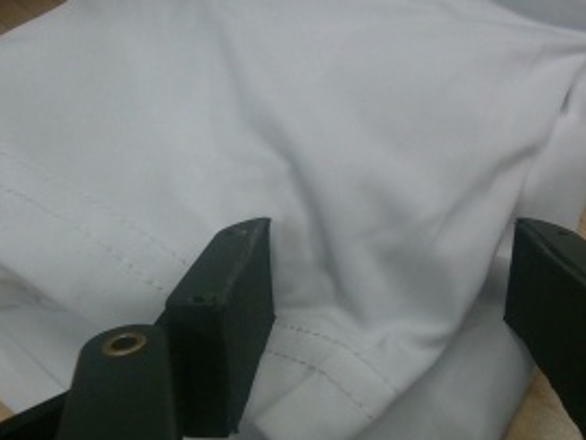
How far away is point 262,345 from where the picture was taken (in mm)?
88

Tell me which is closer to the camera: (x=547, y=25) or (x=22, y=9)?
(x=547, y=25)

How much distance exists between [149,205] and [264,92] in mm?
42

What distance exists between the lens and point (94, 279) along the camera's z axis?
0.099 m

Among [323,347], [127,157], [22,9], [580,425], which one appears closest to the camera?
[580,425]

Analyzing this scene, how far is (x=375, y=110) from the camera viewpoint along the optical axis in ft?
0.387

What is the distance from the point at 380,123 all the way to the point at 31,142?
0.088 m

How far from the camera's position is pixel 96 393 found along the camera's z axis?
0.058 m

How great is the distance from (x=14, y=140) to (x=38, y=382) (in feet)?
0.214

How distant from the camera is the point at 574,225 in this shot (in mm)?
99

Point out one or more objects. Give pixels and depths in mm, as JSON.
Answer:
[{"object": "cloth", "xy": [327, 127], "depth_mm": 116}]

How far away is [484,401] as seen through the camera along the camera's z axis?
0.258 ft

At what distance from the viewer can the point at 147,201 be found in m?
0.112

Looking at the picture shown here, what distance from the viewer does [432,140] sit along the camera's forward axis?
0.358 feet

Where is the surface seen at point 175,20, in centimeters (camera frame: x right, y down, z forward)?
(-3.8, -6.6, 16.3)

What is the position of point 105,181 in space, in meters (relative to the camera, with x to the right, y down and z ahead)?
(-0.044, -0.009, 0.118)

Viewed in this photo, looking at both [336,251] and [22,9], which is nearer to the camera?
[336,251]

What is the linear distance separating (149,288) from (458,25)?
0.374 feet
